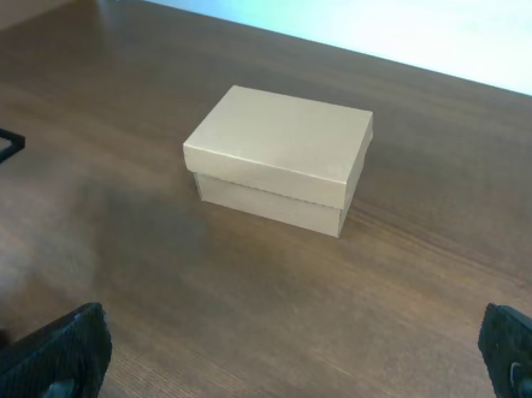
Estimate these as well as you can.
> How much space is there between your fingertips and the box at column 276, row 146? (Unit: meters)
0.366 meters
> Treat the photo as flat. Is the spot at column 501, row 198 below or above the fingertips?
above
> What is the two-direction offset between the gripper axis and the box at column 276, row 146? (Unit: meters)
0.029 meters left, 0.081 meters down
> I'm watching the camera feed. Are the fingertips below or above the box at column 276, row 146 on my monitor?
below
